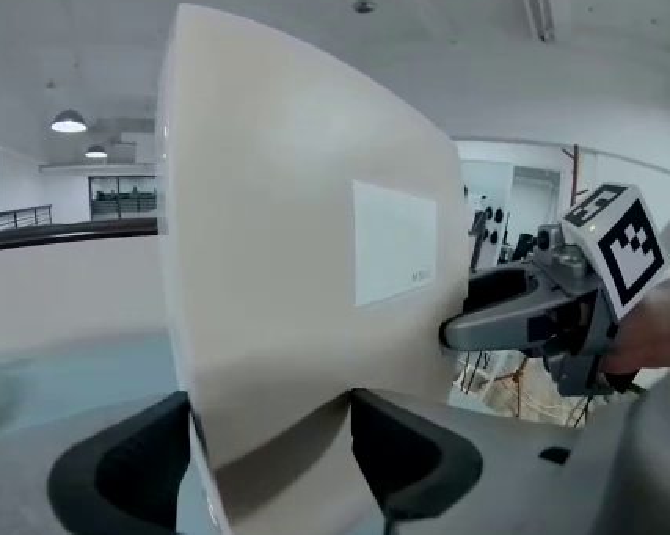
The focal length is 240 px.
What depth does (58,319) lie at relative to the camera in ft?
0.908

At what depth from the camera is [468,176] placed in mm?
4402

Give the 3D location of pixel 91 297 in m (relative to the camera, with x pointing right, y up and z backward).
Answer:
(-0.513, -0.064, -0.331)

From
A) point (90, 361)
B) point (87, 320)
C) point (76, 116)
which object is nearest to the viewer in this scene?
point (90, 361)

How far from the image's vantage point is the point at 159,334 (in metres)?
0.444

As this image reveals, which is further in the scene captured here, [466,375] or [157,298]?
[466,375]

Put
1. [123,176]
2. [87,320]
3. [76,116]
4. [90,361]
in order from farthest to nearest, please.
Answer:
1. [123,176]
2. [76,116]
3. [87,320]
4. [90,361]

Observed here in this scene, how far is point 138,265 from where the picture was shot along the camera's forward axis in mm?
402

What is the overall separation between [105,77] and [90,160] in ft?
9.693

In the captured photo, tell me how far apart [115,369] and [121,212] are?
720.1 centimetres

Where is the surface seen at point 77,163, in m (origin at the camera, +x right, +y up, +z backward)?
(-6.278, 2.844, -3.427)

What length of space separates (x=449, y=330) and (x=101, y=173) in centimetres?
776.9

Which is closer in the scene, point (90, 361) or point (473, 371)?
point (90, 361)

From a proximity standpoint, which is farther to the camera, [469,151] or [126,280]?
[469,151]

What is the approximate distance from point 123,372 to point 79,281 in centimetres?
22.4

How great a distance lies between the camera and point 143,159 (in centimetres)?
427.6

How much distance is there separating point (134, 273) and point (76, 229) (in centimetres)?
16.5

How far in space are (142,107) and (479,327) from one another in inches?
252.64

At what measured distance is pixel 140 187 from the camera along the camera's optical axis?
4.945m

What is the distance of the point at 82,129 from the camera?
1.824 m

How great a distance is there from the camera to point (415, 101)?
9.730 feet

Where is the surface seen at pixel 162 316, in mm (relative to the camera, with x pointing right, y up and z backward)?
(-413, -121, -464)

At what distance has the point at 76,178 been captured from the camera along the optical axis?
3617 millimetres
